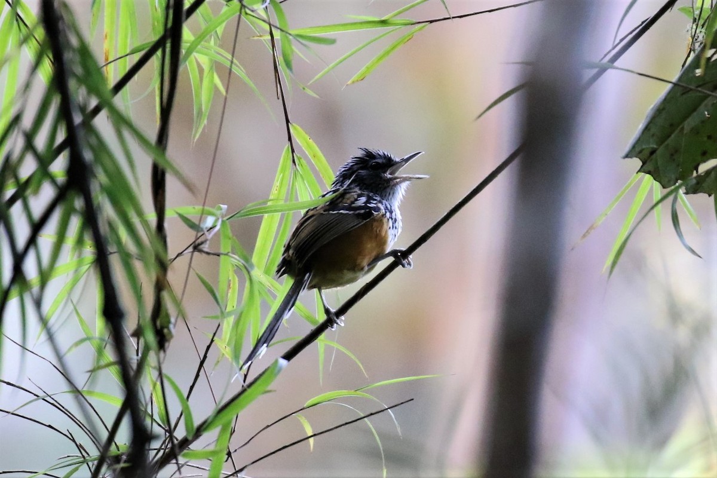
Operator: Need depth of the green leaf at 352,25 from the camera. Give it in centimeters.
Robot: Somewhere near 35.8 cm.
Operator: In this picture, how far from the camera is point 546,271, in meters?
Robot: Estimated at 0.255 m.
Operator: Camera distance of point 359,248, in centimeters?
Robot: It's about 49.7 cm away.
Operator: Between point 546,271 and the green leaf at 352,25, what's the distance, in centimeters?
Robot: approx 15.8 cm
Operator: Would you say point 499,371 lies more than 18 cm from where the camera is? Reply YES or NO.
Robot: YES.
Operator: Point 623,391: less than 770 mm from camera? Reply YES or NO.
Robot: YES.
